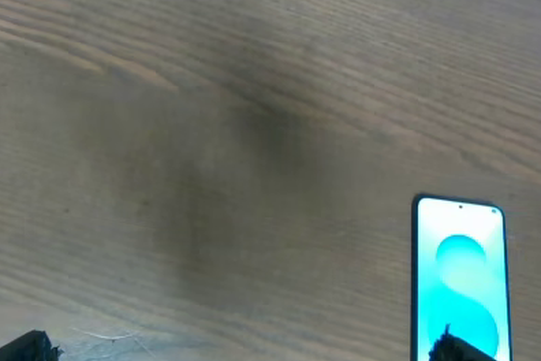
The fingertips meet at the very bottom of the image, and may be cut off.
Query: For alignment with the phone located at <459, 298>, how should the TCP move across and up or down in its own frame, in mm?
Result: Right 163 mm, down 144 mm.
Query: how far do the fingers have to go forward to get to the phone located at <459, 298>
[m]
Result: Around 0.201 m.
